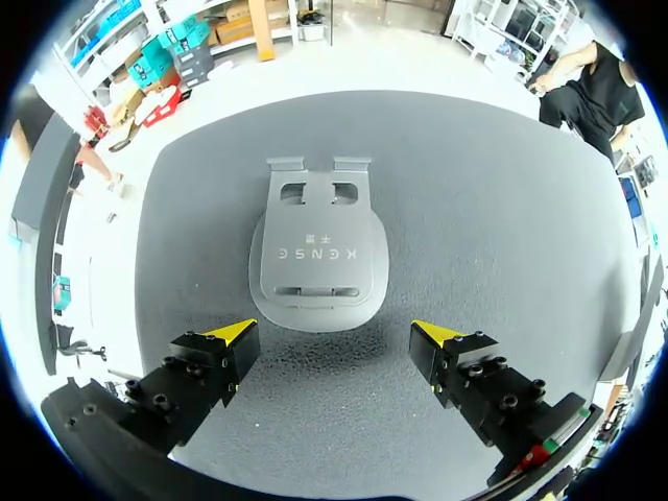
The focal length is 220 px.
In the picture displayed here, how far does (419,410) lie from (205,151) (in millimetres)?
250

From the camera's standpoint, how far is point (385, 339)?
0.386 feet

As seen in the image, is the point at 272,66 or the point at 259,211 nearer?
the point at 259,211

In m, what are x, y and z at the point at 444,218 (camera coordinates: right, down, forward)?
(0.074, -0.018, 0.137)

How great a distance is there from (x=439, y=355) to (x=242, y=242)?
124 millimetres

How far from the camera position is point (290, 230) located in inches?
4.56

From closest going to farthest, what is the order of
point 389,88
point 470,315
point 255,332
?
point 255,332 < point 470,315 < point 389,88

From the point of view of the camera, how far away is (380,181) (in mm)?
143

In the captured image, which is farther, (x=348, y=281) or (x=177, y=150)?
(x=177, y=150)

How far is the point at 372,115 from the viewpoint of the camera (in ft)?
0.523

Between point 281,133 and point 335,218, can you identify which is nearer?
point 335,218

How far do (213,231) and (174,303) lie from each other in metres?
0.059

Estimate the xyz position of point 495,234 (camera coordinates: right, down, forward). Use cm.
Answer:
(12.1, -0.8, 13.6)

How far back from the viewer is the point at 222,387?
6.1cm

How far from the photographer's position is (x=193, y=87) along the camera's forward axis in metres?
1.236

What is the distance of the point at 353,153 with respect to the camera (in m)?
0.148

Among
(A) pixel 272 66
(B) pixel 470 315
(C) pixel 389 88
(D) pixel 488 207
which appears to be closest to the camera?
(B) pixel 470 315

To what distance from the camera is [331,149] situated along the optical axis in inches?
5.86

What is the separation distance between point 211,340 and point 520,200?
0.789ft

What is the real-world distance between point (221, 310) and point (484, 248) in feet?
0.597

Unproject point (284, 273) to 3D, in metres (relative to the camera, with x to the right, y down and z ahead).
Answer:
(-0.026, 0.015, 0.109)

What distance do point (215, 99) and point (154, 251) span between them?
164.4cm

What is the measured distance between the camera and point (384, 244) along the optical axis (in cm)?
13.2
